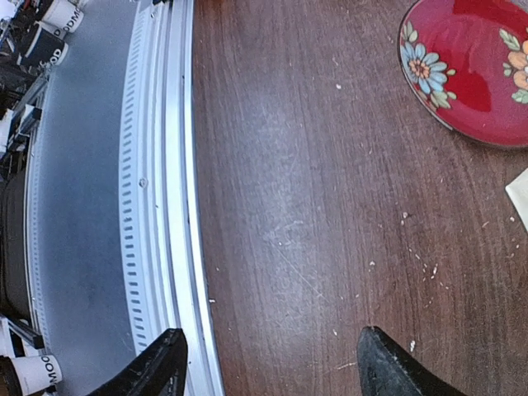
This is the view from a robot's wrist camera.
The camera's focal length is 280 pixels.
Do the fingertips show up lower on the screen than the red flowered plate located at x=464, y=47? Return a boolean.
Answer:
True.
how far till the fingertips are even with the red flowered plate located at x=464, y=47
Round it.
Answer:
Estimated 15 centimetres.
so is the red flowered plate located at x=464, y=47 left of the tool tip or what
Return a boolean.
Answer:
false
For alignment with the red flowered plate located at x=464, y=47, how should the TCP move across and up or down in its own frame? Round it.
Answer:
You'd move 16 centimetres right and 13 centimetres up.
